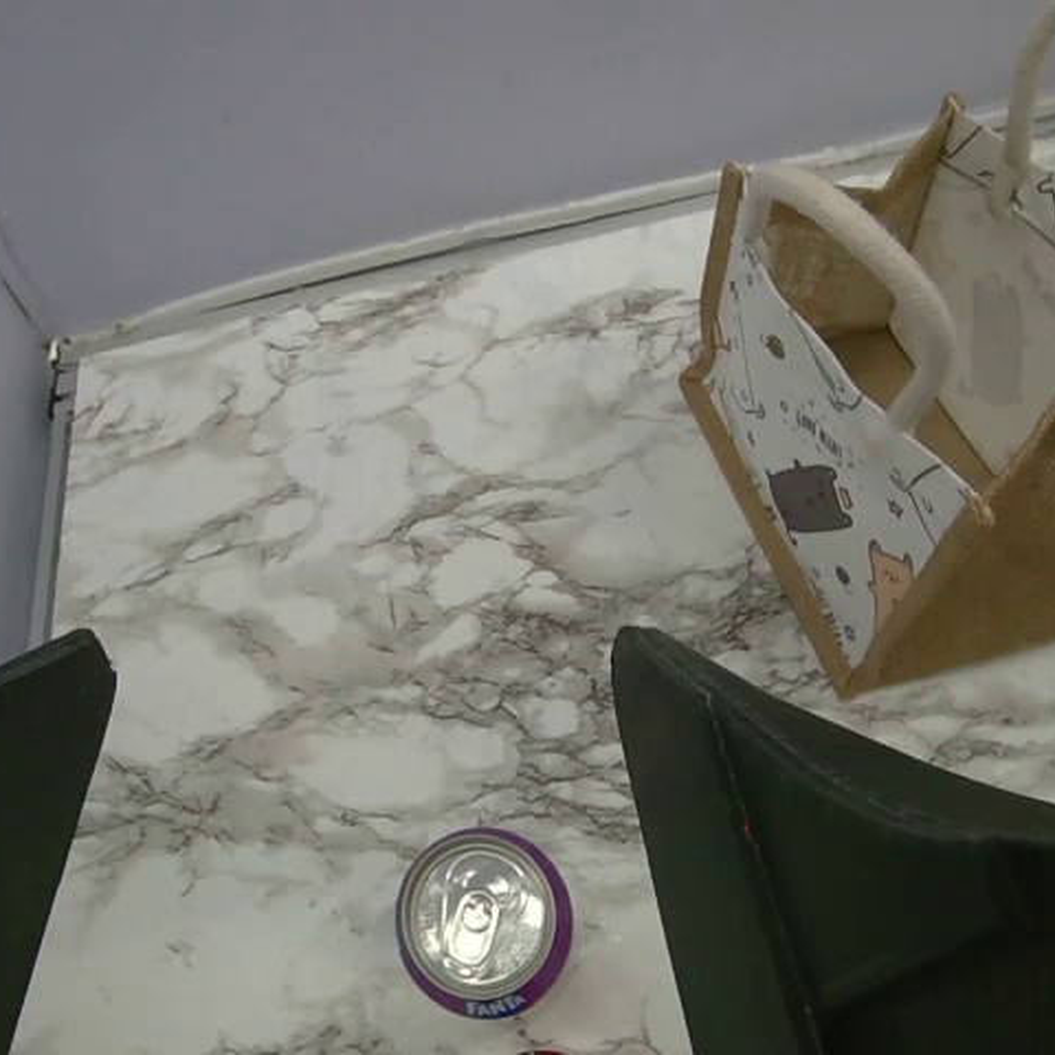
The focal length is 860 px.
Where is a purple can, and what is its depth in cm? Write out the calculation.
Location: (484, 913)
Opposite edges: (396, 924), (572, 924)
Size in the image = 572 - 396 = 176 px
True size ≈ 6.2 cm
Depth = focal length × true size / size in the image = 860 × 6.2 / 176 = 30.3 cm
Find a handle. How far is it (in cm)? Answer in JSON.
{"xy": [805, 192], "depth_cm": 26.7}
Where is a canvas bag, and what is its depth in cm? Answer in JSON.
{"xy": [908, 511], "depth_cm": 33.6}
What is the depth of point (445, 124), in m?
0.585
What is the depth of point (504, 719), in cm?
45.1
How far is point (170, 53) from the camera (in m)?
0.527
